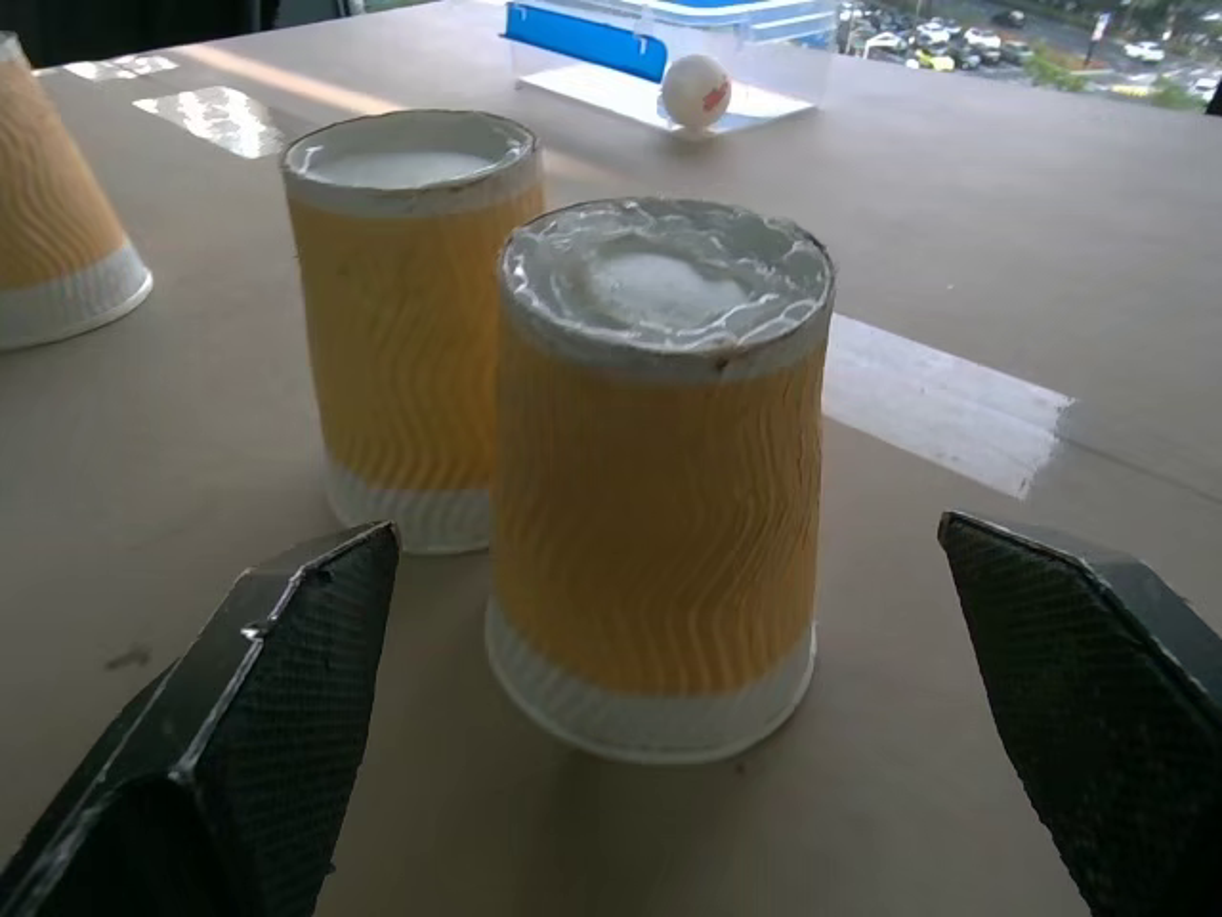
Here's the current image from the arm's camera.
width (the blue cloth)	no blue cloth in this image
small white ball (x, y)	(695, 92)
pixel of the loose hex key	not in view
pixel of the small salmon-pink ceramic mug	no small salmon-pink ceramic mug in view
